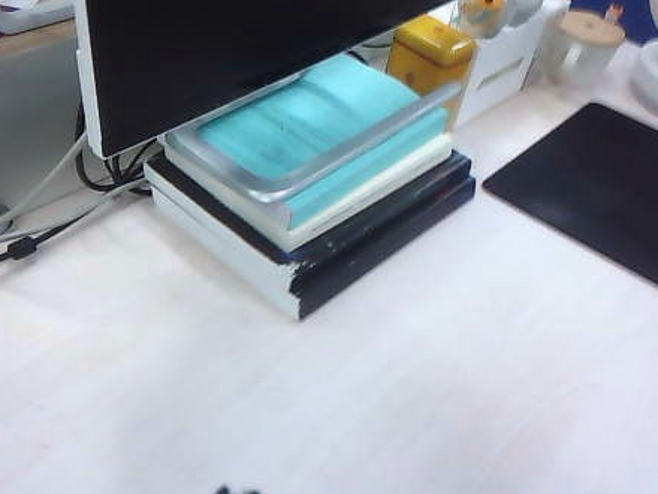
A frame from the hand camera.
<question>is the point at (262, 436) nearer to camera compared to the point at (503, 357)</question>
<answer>yep</answer>
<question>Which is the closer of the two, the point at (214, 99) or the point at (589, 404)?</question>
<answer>point at (214, 99)</answer>
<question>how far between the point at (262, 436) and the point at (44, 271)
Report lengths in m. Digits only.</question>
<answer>0.257</answer>
